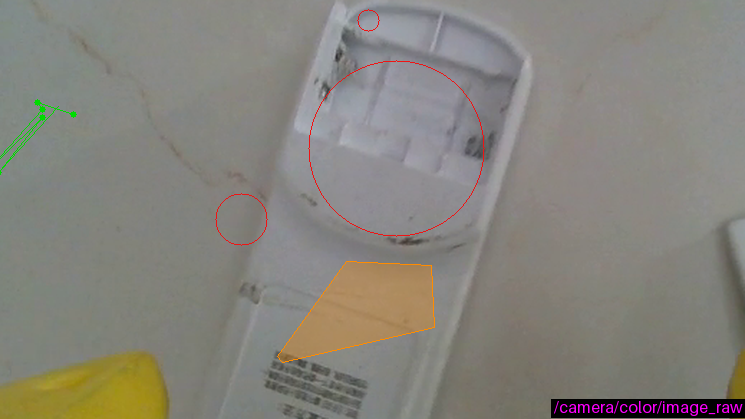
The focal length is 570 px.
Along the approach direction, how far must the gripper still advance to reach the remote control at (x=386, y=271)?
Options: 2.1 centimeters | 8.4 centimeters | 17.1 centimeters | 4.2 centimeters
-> 4.2 centimeters
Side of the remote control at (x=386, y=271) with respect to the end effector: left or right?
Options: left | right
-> left
